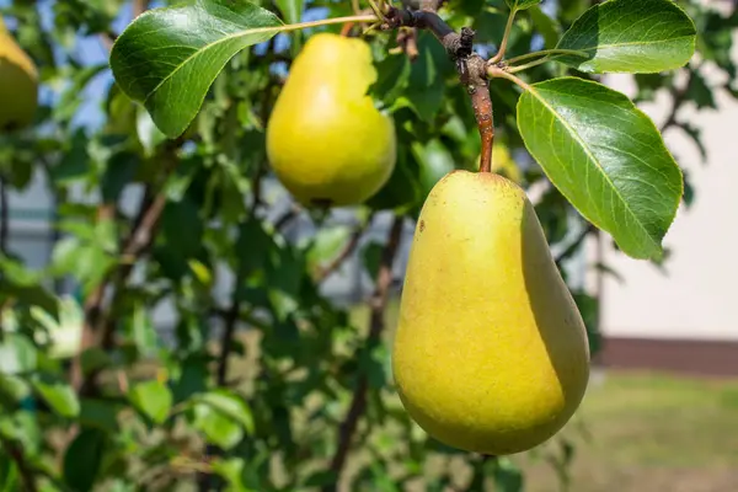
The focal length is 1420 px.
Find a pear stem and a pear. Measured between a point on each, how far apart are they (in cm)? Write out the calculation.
Pear stem: at (481, 107), depth ≈ 51.0 cm
Pear: at (486, 322), depth ≈ 52.3 cm
Difference in the image plane ≈ 7.8 cm
Depth difference = 52.3 − 51.0 = 1.3 cm
Distance = √(difference in the image plane² + depth difference²) = √(7.8² + 1.3²) = 7.9 cm
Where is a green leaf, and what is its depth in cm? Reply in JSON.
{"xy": [603, 160], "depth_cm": 50.7}
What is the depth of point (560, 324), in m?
0.53
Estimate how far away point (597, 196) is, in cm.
49.7
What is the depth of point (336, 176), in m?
0.67
